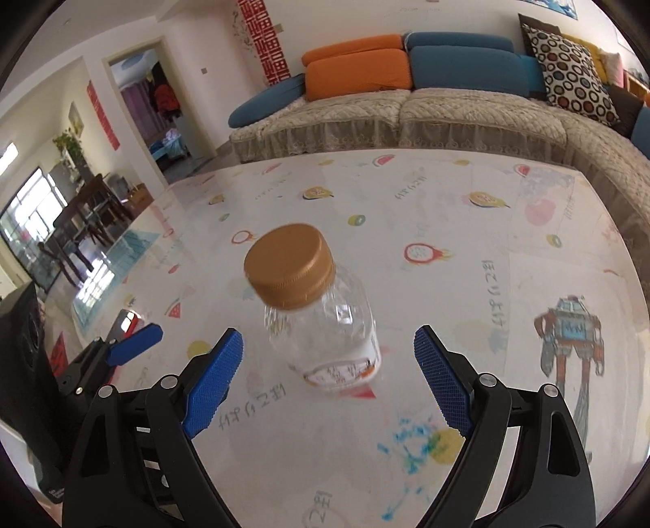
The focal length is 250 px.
### Could a parallel gripper set to 0.018 metres close around the gold-brown cap at <289, 264>?
no

### Between the fruit-print table at <447, 284> and the gold-brown cap at <289, 264>, what's closest to the camera?
the gold-brown cap

### Measure the straight-line distance from the gold-brown cap at <289, 264> to the fruit-print table at <447, 284>. Answer in meters.
0.197 metres

